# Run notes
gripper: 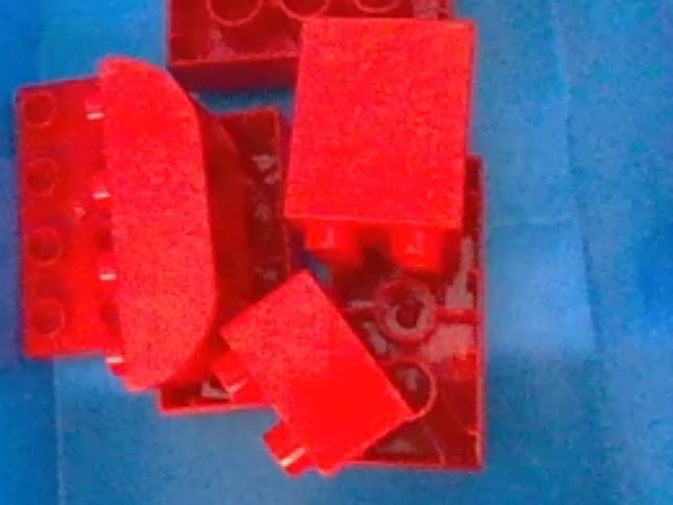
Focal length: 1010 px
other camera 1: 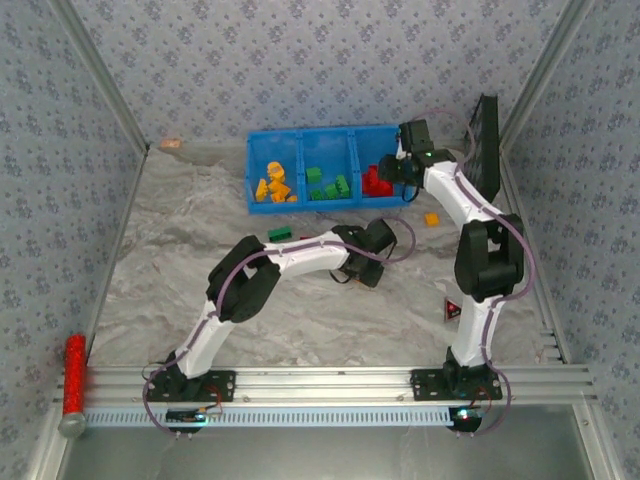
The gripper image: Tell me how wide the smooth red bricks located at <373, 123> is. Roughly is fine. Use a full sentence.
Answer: From the image, the width of the smooth red bricks located at <373, 123> is estimated at 31 mm.
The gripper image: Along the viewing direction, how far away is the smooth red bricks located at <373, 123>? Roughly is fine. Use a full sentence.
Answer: In camera coordinates, the smooth red bricks located at <373, 123> have a depth of 181 mm.
